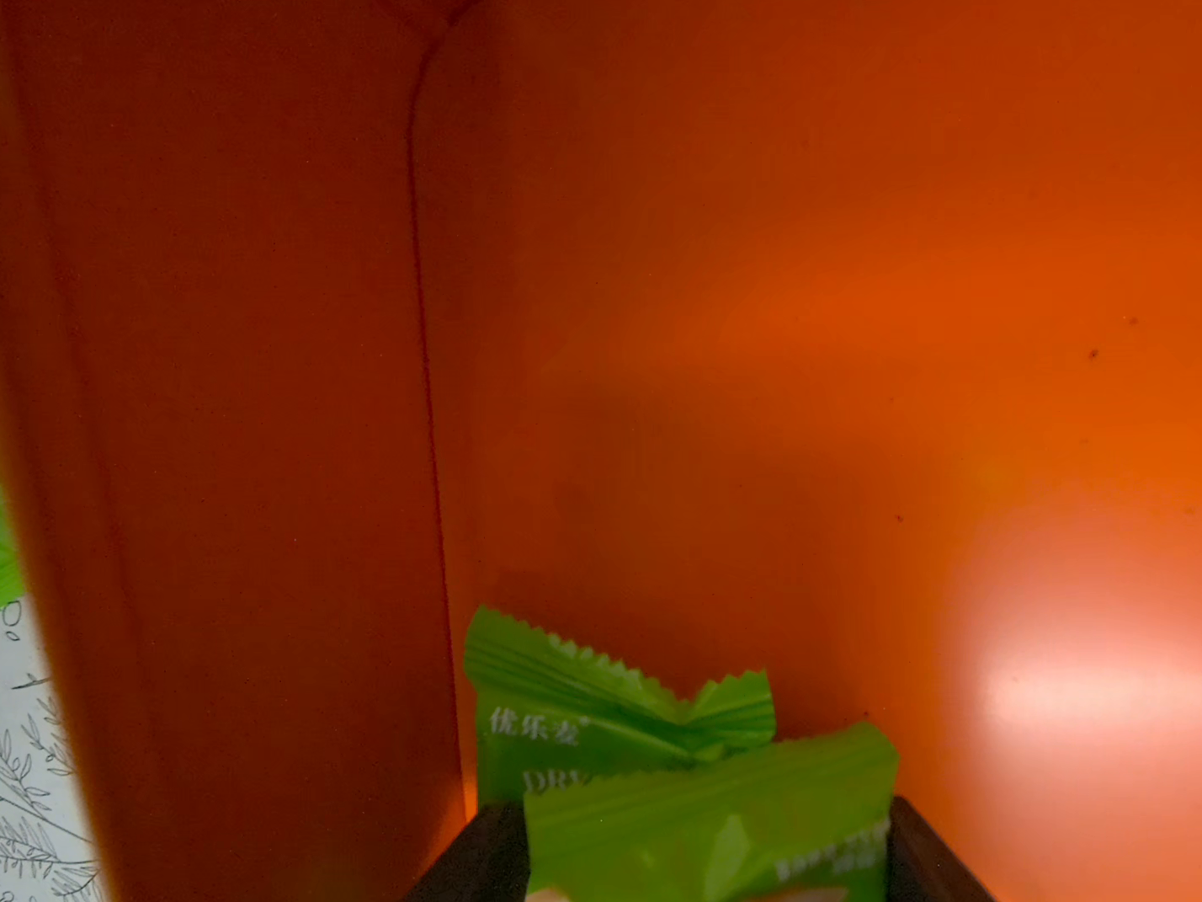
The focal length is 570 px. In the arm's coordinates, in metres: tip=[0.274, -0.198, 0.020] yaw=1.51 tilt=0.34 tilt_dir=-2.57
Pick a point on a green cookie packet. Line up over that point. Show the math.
Green cookie packet: at (705, 878)
Going straight down, the gripper lands at: (686, 823)
Offset right in the picture ≈ 0.007 m
Offset up in the picture ≈ 0.008 m (measured in the arm's xy plane; from this camera angle, the point appears below the landing spot)
Picture right, in the arm's axes = (cos(yaw), sin(yaw)) = (cos(1.51), sin(1.51)) = (0.061, 0.998)
Picture up, in the arm's axes = (-sin(yaw), cos(yaw)) = (-0.998, 0.061)
Move = offset right × picture right + offset up × picture up = 0.007 × (0.061, 0.998) + 0.008 × (-0.998, 0.061) = (-0.008, 0.007) m
Target = tip + move = (0.274, -0.198) + (-0.008, 0.007) = (0.266, -0.191) m
Length of the move = √((-0.008)² + 0.007²) = 0.011 m
Already lined up (within 0.02 m)? 0.011 < 0.02, so yes
